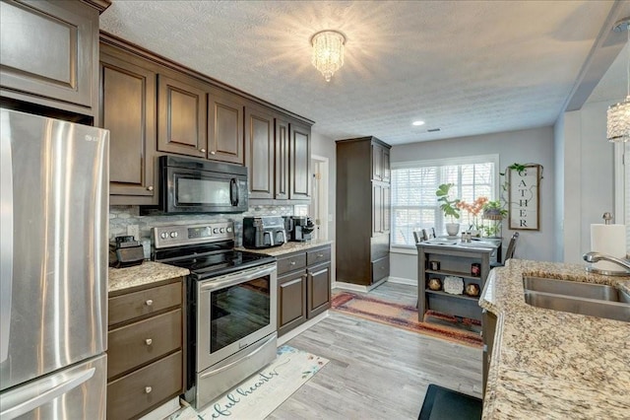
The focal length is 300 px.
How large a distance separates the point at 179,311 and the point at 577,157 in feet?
13.2

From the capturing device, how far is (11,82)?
4.35 feet

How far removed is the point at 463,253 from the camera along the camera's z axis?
10.6 ft

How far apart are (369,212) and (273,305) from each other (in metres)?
2.49

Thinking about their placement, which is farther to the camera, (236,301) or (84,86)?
(236,301)

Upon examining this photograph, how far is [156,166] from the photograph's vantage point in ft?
7.14

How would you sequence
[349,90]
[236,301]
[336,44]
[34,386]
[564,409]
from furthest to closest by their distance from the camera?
[349,90]
[236,301]
[336,44]
[34,386]
[564,409]

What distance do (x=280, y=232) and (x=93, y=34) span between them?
2.11 metres

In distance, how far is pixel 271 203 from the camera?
3.25m

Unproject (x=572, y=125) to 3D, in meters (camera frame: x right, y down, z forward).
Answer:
(2.72, -0.89, 3.13)

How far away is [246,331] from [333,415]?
84 centimetres

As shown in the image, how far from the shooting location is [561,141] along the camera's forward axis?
11.0ft

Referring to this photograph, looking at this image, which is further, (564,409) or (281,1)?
(281,1)

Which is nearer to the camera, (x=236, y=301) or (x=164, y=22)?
(x=164, y=22)

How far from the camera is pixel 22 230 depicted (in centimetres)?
120

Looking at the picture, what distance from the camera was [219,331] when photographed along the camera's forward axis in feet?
6.81

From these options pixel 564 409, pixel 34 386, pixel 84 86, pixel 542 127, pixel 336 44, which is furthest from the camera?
pixel 542 127

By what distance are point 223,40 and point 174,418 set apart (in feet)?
8.09

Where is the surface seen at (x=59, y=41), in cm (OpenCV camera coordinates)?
(-126, -83, 146)

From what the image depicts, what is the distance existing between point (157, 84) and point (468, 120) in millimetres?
3481

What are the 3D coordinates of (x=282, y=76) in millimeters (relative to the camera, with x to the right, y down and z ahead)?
(-275, -1113, 2477)

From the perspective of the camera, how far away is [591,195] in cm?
308

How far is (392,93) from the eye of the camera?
2.83 meters
